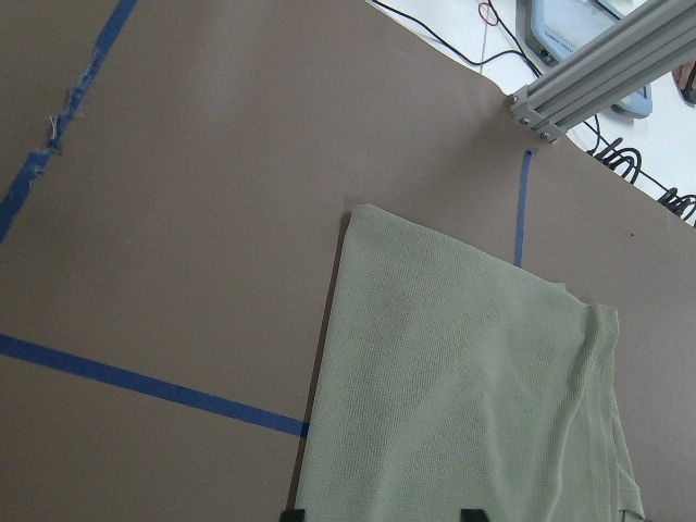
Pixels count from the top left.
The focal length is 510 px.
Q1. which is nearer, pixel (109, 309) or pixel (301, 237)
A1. Pixel (109, 309)

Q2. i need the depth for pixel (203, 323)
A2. 32.7 centimetres

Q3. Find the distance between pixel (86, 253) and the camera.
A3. 30.4 centimetres

